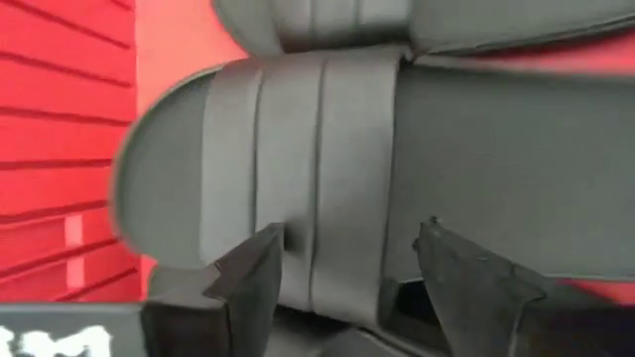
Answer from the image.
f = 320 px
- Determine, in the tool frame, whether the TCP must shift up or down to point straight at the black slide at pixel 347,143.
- Go up.
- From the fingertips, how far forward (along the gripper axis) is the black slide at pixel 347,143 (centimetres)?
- 1.8cm in the pointing direction.
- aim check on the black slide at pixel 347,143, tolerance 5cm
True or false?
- true
